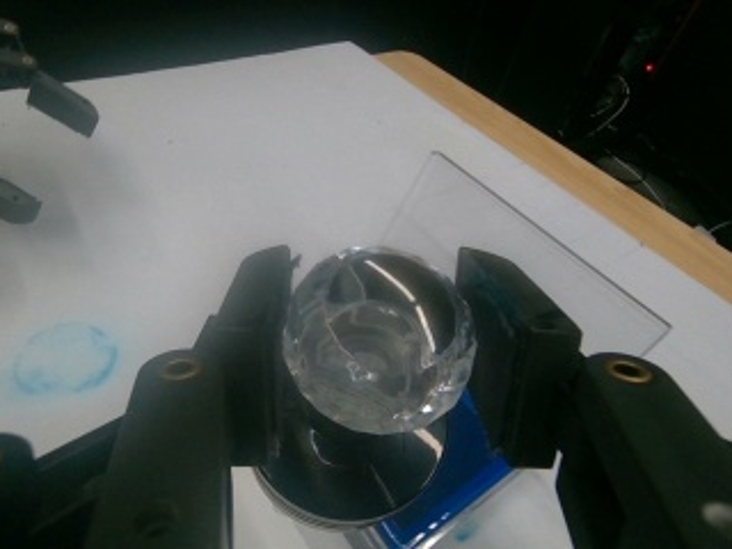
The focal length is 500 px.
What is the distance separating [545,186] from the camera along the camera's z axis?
0.43 m

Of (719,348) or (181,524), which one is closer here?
(181,524)

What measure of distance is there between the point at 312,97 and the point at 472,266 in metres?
0.42

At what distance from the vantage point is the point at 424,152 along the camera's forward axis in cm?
44.3

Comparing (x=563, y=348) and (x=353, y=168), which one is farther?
(x=353, y=168)

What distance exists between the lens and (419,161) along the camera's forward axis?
42.9 cm

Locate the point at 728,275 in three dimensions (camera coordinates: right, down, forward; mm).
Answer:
(290, 1, 416)

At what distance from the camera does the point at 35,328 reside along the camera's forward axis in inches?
9.97

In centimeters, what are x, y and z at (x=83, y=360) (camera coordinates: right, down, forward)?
(-14.5, 4.4, 24.6)

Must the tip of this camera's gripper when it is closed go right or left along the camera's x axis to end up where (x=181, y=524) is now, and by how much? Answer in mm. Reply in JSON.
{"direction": "left", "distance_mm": 19}

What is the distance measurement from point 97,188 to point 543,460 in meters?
0.35

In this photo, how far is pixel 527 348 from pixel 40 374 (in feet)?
0.81

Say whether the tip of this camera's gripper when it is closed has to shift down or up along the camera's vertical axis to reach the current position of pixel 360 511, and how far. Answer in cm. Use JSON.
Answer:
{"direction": "down", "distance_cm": 4.1}

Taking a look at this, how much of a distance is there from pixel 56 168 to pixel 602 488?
395mm

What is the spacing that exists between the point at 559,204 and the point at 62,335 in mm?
368

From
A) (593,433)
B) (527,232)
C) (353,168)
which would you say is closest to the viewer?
(593,433)

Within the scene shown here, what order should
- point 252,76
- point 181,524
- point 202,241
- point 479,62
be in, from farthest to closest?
point 479,62 → point 252,76 → point 202,241 → point 181,524

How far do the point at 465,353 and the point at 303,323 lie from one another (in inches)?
1.15

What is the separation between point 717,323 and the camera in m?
0.35

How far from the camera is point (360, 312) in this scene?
0.09 metres

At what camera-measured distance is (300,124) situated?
441mm

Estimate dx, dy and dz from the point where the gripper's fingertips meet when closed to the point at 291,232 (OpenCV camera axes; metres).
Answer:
(-0.052, -0.035, 0.226)

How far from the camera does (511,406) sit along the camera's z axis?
0.268 feet

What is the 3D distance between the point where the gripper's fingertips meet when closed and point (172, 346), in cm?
18.4

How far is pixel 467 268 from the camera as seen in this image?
10.0 centimetres

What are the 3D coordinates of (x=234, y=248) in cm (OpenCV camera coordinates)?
(-8.6, -1.7, 31.9)

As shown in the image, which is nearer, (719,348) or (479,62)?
(719,348)
